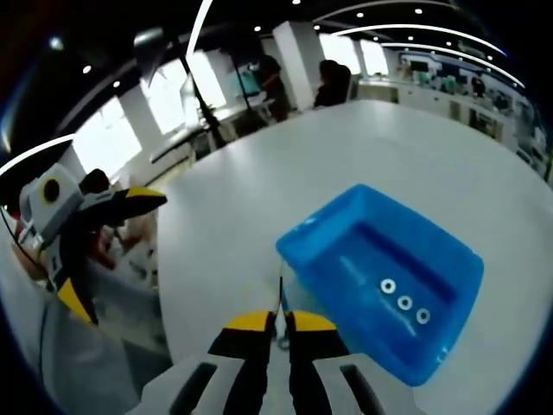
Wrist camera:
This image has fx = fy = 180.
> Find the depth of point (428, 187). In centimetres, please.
23.1 centimetres
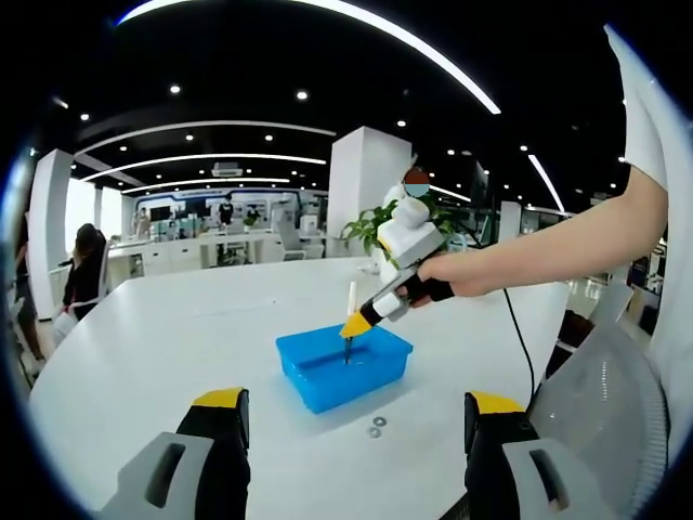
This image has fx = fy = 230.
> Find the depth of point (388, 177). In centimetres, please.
312.6 centimetres
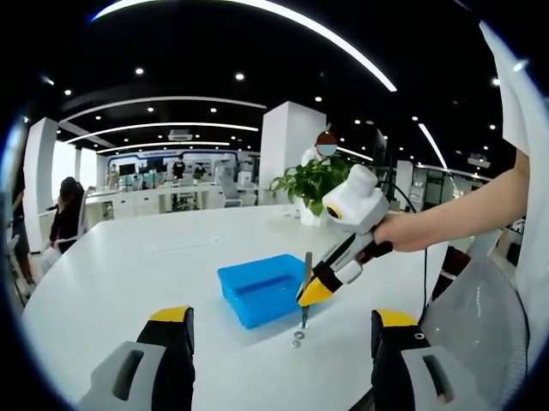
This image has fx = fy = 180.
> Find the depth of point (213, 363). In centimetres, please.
16.9 centimetres
